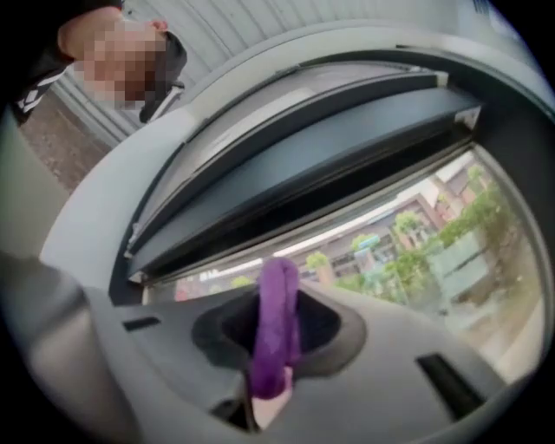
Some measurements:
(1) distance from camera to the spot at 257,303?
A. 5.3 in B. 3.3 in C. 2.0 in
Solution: B
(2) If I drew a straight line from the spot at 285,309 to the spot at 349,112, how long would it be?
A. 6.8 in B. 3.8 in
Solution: A
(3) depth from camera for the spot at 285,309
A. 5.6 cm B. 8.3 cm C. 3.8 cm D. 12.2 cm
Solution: B
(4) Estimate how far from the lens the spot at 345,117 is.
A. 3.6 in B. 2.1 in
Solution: A
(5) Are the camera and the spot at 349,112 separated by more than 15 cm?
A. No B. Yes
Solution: A
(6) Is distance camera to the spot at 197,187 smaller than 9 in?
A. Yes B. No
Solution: A
